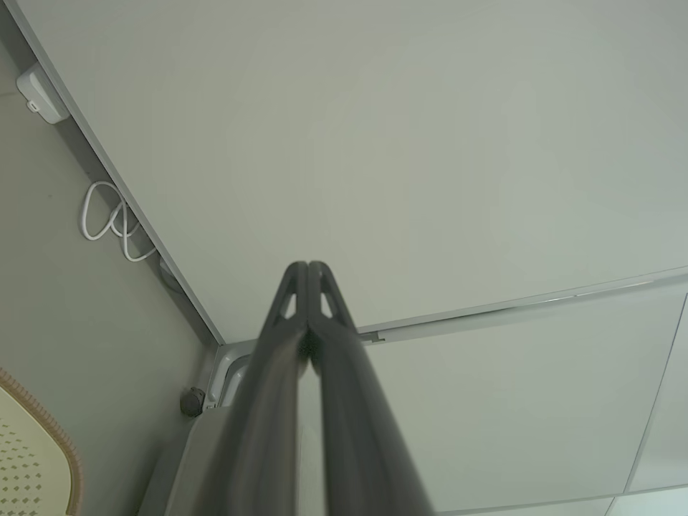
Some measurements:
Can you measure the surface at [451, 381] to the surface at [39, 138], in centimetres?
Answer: about 114.6 centimetres
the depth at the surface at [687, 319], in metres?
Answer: about 0.898 metres
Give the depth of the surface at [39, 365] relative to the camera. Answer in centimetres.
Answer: about 51.6 centimetres
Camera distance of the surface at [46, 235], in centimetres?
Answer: about 57.1 centimetres
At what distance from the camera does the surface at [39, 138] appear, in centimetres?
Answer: about 59.0 centimetres
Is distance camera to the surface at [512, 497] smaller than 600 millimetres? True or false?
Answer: false
